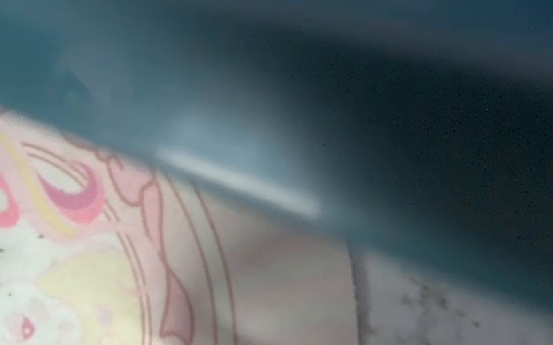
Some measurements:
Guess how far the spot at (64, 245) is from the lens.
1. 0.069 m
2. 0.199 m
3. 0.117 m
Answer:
3. 0.117 m
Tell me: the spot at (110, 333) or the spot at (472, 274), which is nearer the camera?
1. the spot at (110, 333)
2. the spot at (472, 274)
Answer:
2. the spot at (472, 274)
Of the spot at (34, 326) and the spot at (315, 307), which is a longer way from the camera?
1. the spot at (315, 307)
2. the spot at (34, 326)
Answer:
2. the spot at (34, 326)
